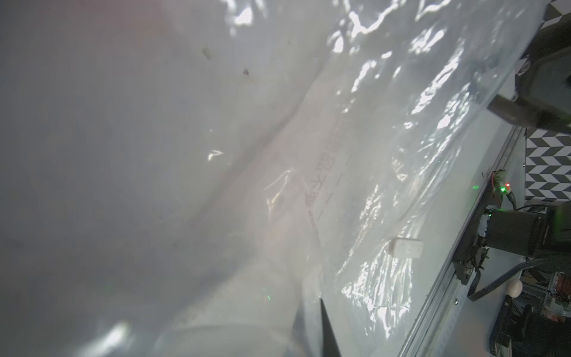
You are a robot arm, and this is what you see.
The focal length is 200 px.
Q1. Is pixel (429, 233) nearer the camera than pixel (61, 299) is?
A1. no

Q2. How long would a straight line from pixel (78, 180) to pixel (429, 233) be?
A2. about 31.6cm

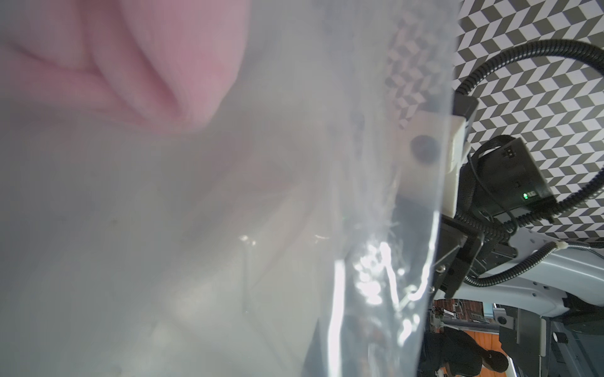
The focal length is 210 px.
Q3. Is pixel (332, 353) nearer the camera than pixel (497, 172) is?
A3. yes

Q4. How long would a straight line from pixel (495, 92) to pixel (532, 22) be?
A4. about 12.5cm

